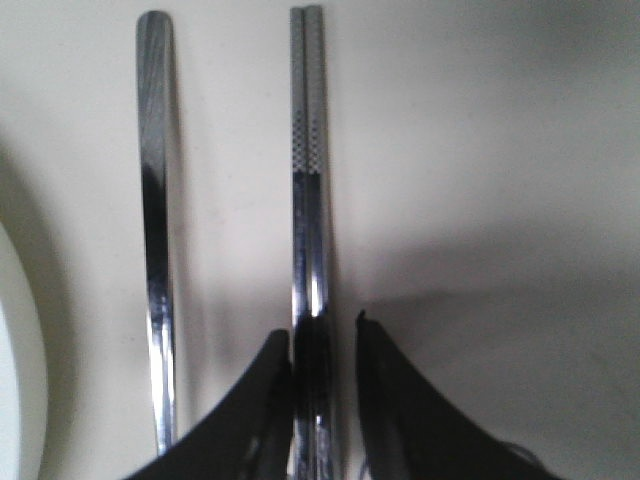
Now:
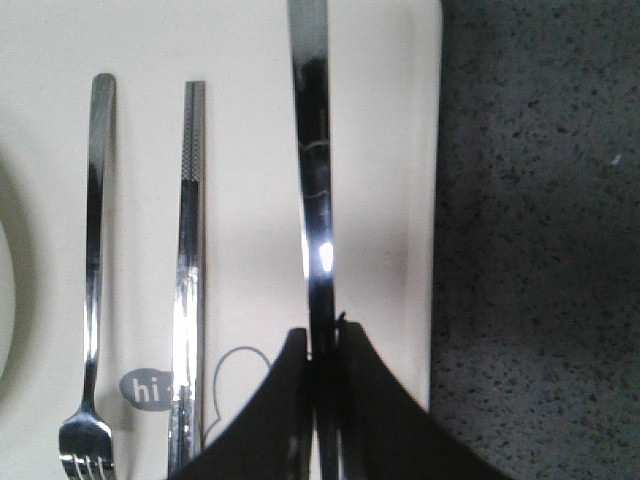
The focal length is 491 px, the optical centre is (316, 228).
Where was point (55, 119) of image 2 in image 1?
[83, 92]
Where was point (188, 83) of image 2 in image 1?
[295, 10]
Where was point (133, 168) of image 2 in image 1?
[210, 159]
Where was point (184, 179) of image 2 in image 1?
[297, 171]
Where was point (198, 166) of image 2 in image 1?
[319, 148]
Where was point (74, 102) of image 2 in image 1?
[110, 62]
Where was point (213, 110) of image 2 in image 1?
[335, 53]
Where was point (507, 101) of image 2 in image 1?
out of view
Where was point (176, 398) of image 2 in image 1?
out of view
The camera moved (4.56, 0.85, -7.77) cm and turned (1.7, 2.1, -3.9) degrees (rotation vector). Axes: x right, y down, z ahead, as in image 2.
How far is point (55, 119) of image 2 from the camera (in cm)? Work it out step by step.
Same point in image 1: (83, 92)
Lens distortion: small
Corrected for the turn = (83, 92) rotated by (-1.7, -2.1, 3.9) degrees = (72, 89)
Shift in y = 89 - 119 = -30 px
Pixels from centre = 89 - 228 = -139 px
Depth = (focal length * move down - pixels from centre * move ahead) / shift = (491 * 0.85 - (-139) * (-7.77)) / (-30) = (417.35 - 1080.03) / (-30) = -662.68 / (-30) = 22.1 cm
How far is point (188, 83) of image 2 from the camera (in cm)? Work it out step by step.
Same point in image 1: (295, 10)
Lens distortion: small
Corrected for the turn = (295, 10) rotated by (-1.7, -2.1, 3.9) degrees = (292, 25)
Shift in x = 292 - 188 = 104 px
Pixels from centre = 292 - 316 = -24 px
Depth = (focal length * move right - pixels from centre * move ahead) / shift = (491 * 4.56 - (-24) * (-7.77)) / 104 = (2238.96 - 186.48) / 104 = 2052.48 / 104 = 19.7 cm
